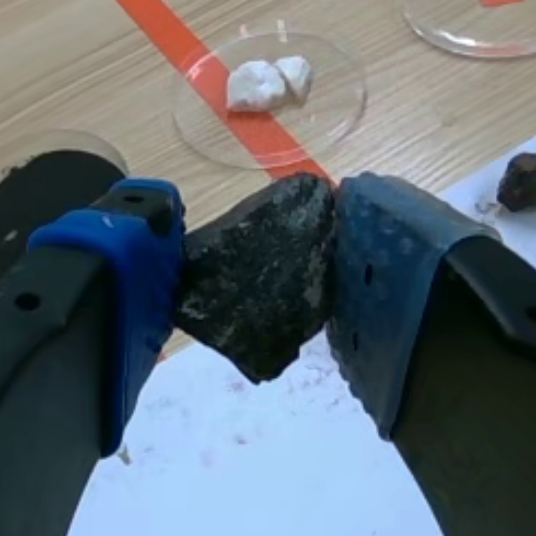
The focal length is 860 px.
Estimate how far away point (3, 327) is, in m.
0.096
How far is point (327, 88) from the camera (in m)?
0.409
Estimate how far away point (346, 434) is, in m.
0.302
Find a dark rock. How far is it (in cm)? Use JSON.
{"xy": [254, 281], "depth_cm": 13.4}
